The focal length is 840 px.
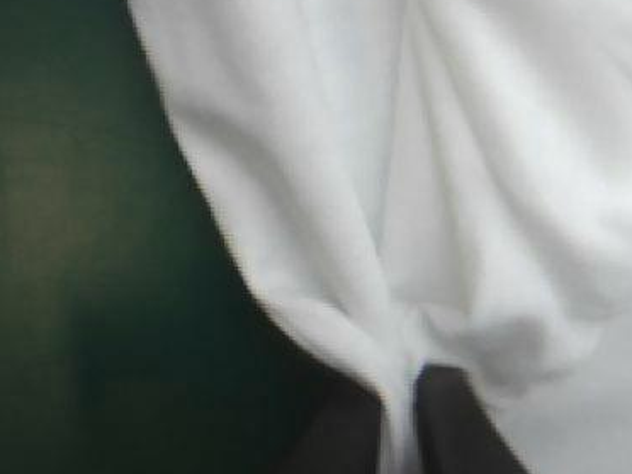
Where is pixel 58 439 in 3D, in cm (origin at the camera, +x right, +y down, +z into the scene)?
(-3.6, 2.9, 12.6)

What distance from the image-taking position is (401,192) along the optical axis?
11.3 centimetres

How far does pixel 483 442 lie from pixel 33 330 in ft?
0.216

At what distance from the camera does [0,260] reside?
4.76 inches

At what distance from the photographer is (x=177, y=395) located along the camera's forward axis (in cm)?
12.3

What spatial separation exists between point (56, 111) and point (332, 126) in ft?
0.120

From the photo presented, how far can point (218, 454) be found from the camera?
0.408 ft

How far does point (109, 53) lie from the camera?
0.112m

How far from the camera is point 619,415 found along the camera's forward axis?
0.115 m

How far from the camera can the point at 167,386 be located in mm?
122

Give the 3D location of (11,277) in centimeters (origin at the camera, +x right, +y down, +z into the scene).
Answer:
(-4.2, 0.5, 12.1)

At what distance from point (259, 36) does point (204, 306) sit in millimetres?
38

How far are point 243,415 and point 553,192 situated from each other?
5.4 centimetres

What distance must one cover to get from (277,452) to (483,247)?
1.68 inches

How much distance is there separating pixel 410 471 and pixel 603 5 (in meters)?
0.064

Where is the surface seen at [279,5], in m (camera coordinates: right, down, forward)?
(-0.005, -0.029, 0.106)

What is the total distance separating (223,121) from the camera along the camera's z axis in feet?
0.361

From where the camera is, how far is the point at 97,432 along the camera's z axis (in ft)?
0.412
